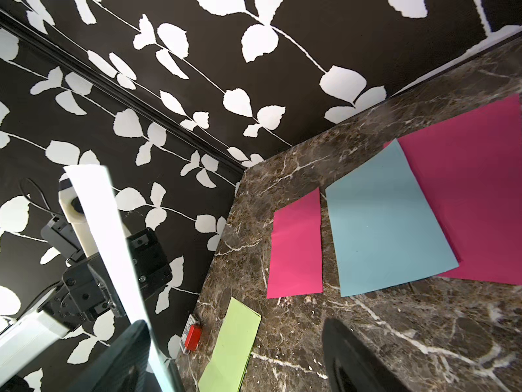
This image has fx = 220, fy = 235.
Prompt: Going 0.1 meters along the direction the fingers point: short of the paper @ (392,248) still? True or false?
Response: True.

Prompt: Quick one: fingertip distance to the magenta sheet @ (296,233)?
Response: 0.410 meters.

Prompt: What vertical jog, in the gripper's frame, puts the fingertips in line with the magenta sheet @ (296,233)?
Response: 0.186 meters down.

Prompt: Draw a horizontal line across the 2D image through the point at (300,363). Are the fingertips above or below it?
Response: Above.

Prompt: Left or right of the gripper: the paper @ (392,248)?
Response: Right.

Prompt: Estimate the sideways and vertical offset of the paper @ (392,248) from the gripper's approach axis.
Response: 0.217 meters right, then 0.101 meters down.

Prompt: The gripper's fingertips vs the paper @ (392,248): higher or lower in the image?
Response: Lower.

